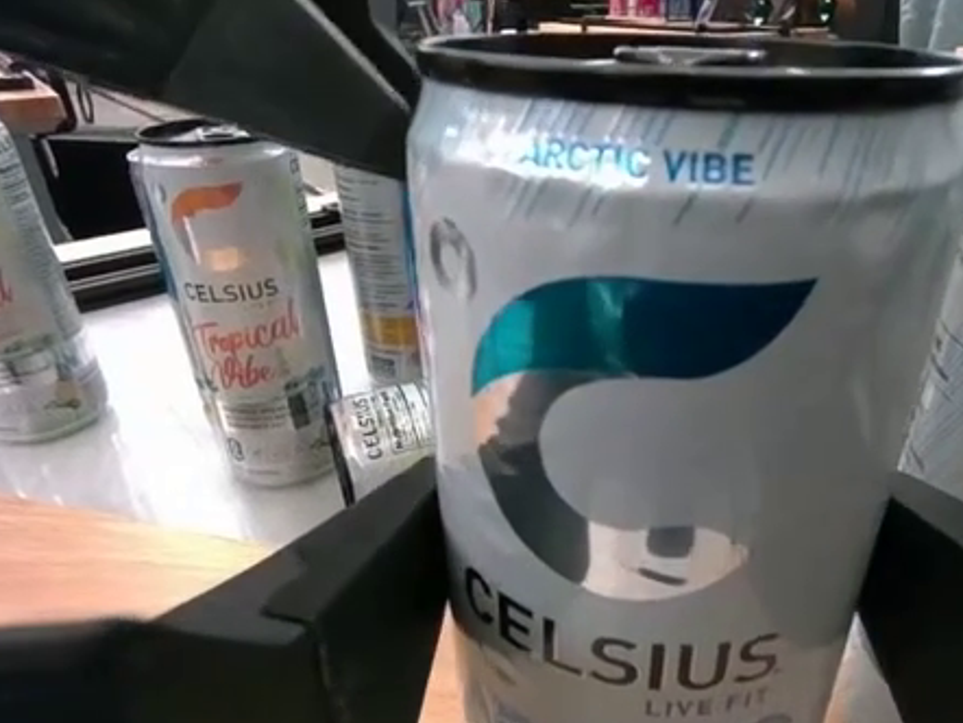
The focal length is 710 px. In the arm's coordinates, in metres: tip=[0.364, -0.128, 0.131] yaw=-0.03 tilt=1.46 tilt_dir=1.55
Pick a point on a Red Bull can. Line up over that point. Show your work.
Red Bull can: at (371, 194)
Where the gripper would land: (650, 493)
Gap right in the picture ≈ -0.115 m
Gap up in the picture ≈ 0.254 m
Picture right, in the arm's axes = (cos(yaw), sin(yaw)) = (cos(-0.03), sin(-0.03)) = (1.000, -0.030)
Picture up, in the arm's axes = (-sin(yaw), cos(yaw)) = (0.030, 1.000)
Move = gap right · picture right + gap up · picture up = -0.115 · (1.000, -0.030) + 0.254 · (0.030, 1.000) = (-0.107, 0.257) m
Target = tip + move = (0.364, -0.128) + (-0.107, 0.257) = (0.257, 0.129) m
Length of the move = √((-0.107)² + 0.257²) = 0.278 m
Lined up before moving (within 0.02 m)? 0.278 ≥ 0.02, so no
